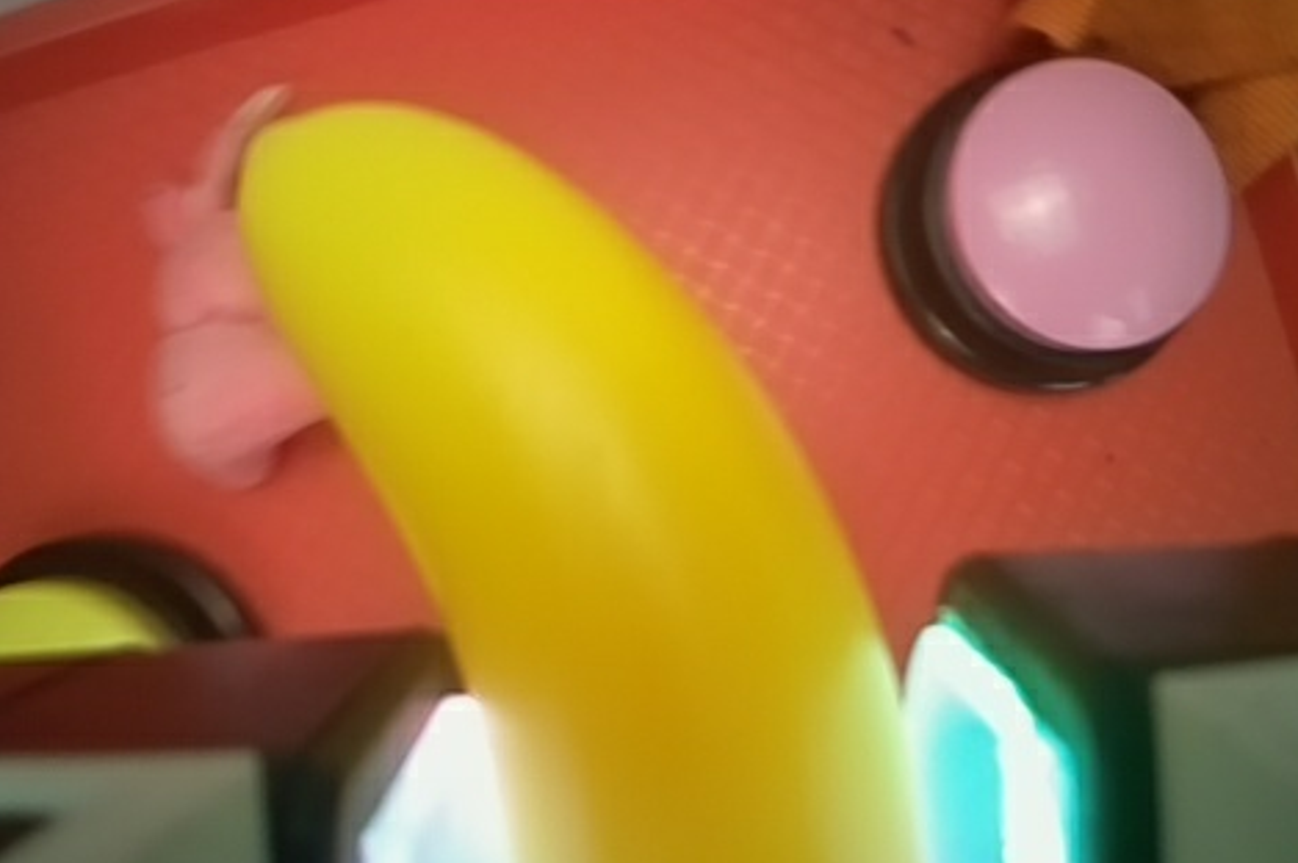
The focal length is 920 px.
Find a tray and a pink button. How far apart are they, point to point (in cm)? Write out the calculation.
Tray: pixel (709, 12), depth ≈ 24.1 cm
Pink button: pixel (1086, 178), depth ≈ 20.7 cm
Gap across the image ≈ 10.0 cm
Depth gap = 24.1 - 20.7 = 3.4 cm
Total distance = √(gap across the image² + depth gap²) = √(10.0² + 3.4²) = 10.6 cm
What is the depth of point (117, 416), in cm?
22.6
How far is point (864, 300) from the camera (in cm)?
23.9
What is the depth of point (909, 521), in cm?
23.8
